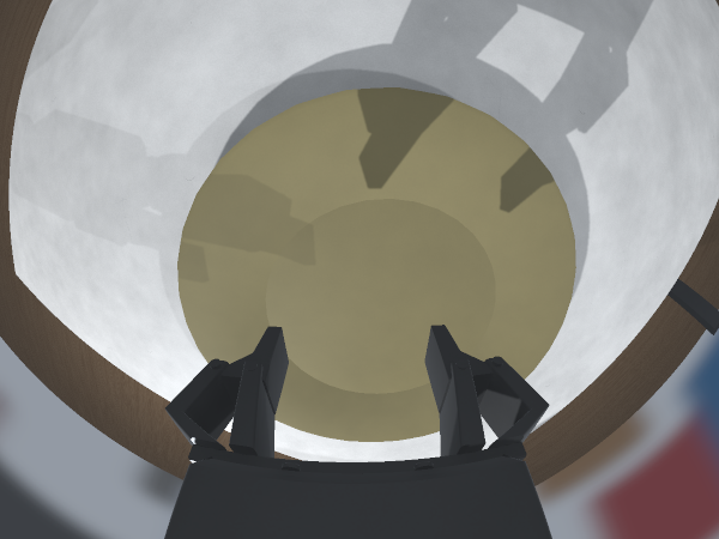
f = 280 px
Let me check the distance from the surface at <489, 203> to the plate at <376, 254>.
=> Just about 0.070 metres.
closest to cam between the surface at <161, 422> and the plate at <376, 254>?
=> Should be the plate at <376, 254>.
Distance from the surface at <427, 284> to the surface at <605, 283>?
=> Straight line: 0.165 metres.
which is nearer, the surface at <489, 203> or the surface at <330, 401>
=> The surface at <489, 203> is nearer.
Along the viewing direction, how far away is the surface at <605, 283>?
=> Close to 0.174 metres.
